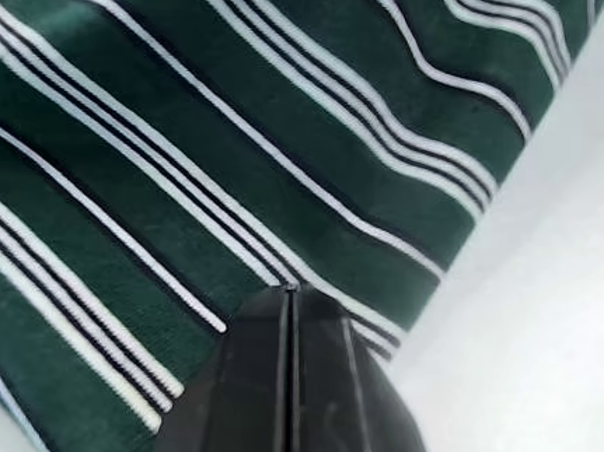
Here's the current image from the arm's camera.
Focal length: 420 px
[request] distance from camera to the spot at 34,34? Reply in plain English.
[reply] About 11.2 centimeters from the camera.
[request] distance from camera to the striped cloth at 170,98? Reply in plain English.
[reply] About 11.0 centimeters from the camera.
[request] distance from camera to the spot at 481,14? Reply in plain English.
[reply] About 11.7 centimeters from the camera.
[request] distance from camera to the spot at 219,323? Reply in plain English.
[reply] About 9.4 centimeters from the camera.
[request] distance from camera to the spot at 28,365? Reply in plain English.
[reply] About 8.9 centimeters from the camera.
